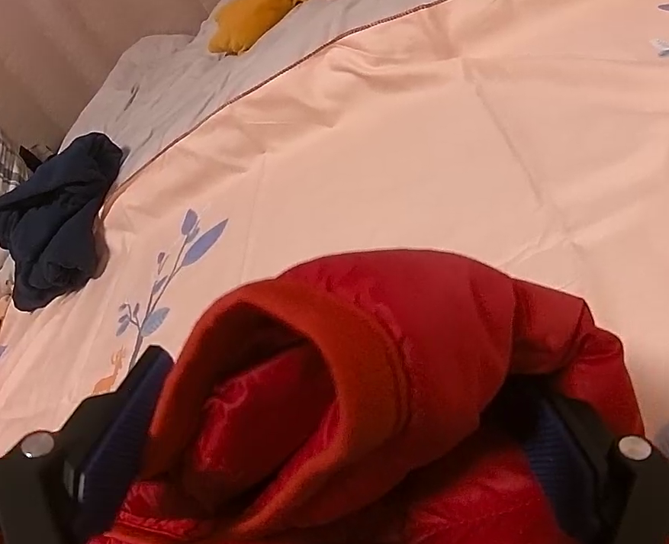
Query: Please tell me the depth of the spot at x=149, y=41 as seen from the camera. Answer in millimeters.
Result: Somewhere near 1159 millimeters.
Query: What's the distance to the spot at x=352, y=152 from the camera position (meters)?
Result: Approximately 0.420 meters.
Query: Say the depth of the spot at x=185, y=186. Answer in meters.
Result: The spot at x=185, y=186 sits about 0.558 meters away.
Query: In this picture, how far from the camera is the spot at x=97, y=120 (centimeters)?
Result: That's 103.1 centimeters.
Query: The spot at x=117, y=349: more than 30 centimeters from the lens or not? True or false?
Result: true
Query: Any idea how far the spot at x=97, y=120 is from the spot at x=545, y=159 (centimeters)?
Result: I'd say 109.6 centimeters.
